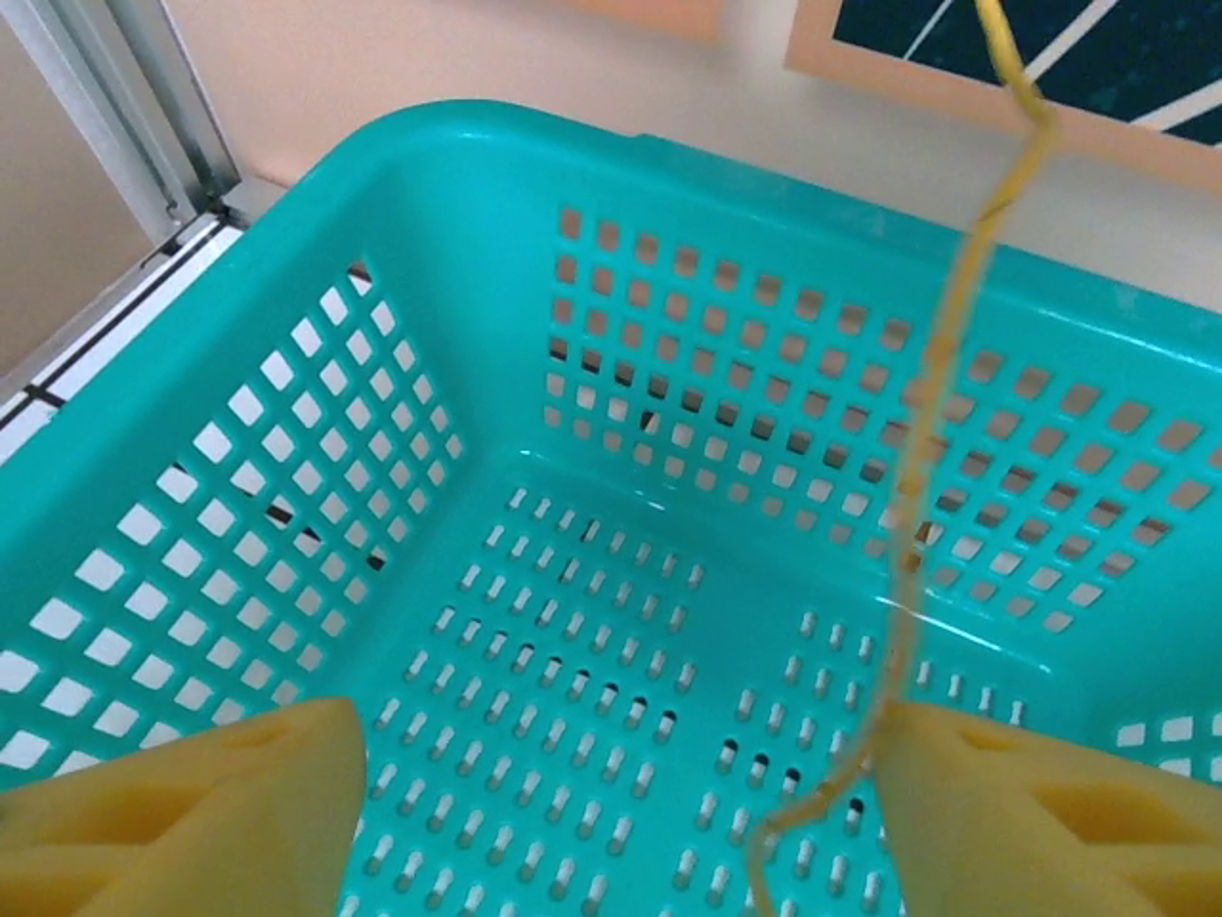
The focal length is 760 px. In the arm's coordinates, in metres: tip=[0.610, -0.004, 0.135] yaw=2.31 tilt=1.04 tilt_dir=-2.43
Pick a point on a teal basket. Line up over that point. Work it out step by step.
Teal basket: pixel (537, 491)
Where the gripper would land: (589, 848)
Error right in the image ≈ -0.019 m
Error up in the image ≈ 0.104 m
Image right, in the arm's axes = (cos(yaw), sin(yaw)) = (cos(2.31), sin(2.31)) = (-0.674, 0.739)
Image up, in the arm's axes = (-sin(yaw), cos(yaw)) = (-0.739, -0.674)
Move = error right × image right + error up × image up = -0.019 × (-0.674, 0.739) + 0.104 × (-0.739, -0.674) = (-0.064, -0.084) m
New position = tip + move = (0.610, -0.004) + (-0.064, -0.084) = (0.546, -0.088) m
Length of the move = √((-0.064)² + (-0.084)²) = 0.106 m
Lined up before moving (within 0.02 m)? 0.106 ≥ 0.02, so no
